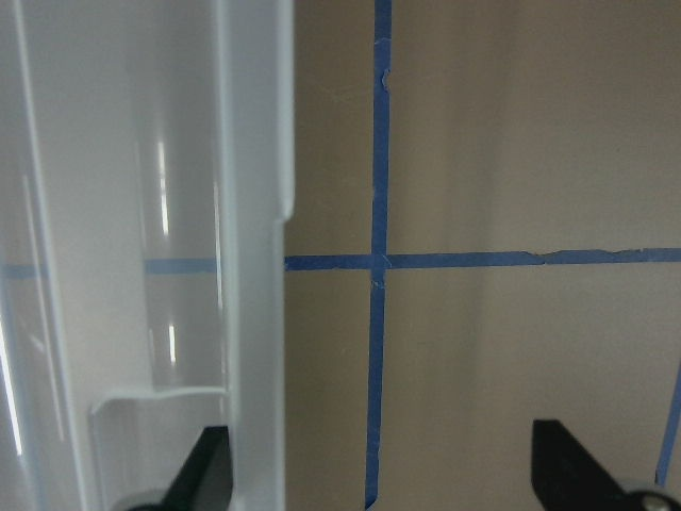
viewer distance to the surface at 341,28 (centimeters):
28.8
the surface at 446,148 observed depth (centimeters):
31.3
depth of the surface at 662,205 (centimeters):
33.8
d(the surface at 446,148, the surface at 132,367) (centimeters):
25.3
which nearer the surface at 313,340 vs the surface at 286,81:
surface at 286,81
